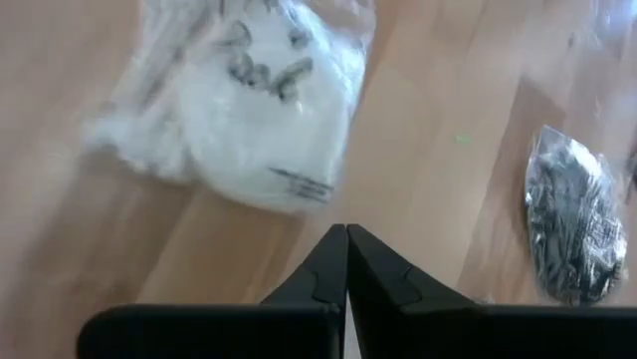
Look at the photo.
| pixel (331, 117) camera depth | 11.9 cm. |
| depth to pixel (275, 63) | 11.7 cm. |
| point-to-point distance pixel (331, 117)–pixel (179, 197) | 6.2 cm. |
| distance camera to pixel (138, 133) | 10.9 cm. |
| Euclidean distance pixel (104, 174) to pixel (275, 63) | 6.9 cm. |
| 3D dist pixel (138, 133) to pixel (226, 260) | 5.4 cm. |
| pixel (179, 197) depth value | 11.3 cm. |
